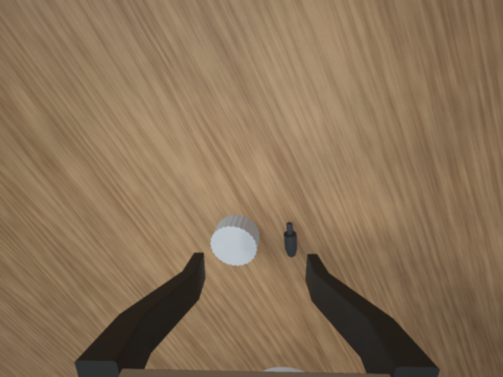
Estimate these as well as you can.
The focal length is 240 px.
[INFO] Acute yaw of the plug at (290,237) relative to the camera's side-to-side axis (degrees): 83
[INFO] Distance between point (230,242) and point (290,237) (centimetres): 5
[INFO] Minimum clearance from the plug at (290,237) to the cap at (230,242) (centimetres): 2
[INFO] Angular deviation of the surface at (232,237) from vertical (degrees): 90
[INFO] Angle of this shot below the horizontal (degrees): 65
